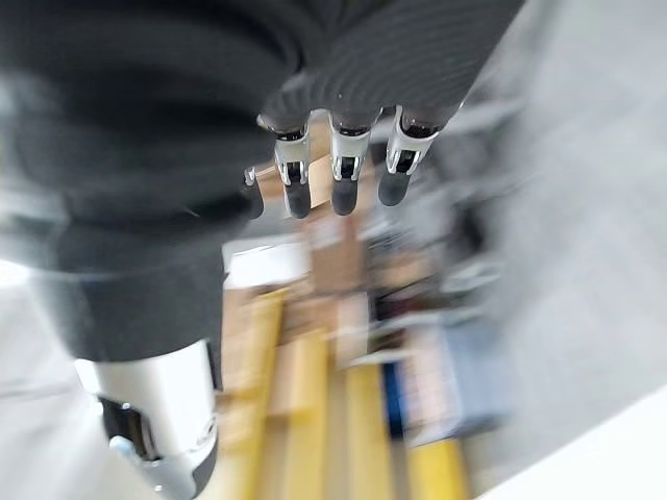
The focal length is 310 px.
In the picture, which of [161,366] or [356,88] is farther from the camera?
[161,366]

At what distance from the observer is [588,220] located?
90.9 cm

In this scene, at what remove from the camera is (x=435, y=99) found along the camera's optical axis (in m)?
0.066

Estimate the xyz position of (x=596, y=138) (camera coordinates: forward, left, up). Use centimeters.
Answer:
(85.8, -75.9, 34.0)

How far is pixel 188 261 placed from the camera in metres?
0.072

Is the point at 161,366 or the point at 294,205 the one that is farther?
the point at 294,205

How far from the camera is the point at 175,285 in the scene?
74 mm

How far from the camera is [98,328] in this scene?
7.0 cm

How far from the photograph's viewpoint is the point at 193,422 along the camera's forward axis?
0.456 feet

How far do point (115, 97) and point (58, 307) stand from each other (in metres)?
0.050

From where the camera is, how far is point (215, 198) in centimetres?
6.1

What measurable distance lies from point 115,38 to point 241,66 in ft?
0.047

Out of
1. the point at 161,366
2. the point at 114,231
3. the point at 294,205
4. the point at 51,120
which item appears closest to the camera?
the point at 51,120

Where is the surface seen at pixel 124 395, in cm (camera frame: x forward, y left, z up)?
(11.9, 7.5, -5.1)

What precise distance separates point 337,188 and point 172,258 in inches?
5.12

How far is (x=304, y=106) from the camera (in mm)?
59

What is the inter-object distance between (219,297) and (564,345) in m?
1.272

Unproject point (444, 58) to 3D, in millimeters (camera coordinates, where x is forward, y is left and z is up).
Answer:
(55, -21, 35)

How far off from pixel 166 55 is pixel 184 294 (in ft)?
0.178

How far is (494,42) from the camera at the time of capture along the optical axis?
0.058 m

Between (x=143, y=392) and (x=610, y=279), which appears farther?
(x=610, y=279)

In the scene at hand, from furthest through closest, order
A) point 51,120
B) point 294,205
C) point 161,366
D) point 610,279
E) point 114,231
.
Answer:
point 610,279
point 294,205
point 161,366
point 114,231
point 51,120

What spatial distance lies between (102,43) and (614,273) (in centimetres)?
115.4
